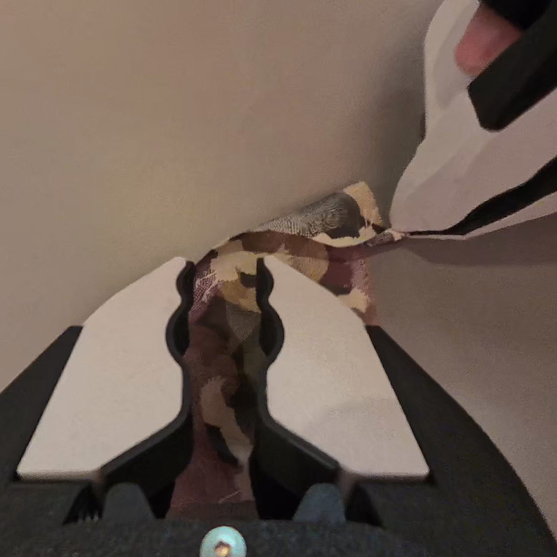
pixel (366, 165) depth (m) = 0.156
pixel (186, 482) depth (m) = 0.138
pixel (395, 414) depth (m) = 0.075
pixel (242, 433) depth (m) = 0.141
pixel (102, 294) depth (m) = 0.146
